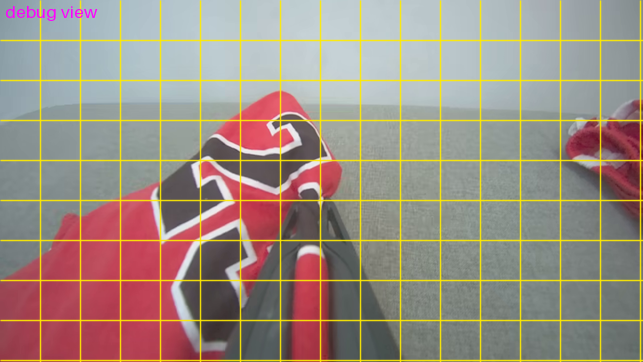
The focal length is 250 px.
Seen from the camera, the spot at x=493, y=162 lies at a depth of 21.7 cm.
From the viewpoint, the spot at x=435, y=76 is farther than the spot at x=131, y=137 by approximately 16.0 cm.
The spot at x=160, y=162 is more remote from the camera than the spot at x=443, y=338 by 10.7 cm.
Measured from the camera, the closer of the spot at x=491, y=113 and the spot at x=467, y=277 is the spot at x=467, y=277.
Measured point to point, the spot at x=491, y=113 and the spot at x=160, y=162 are 36.5 cm apart.
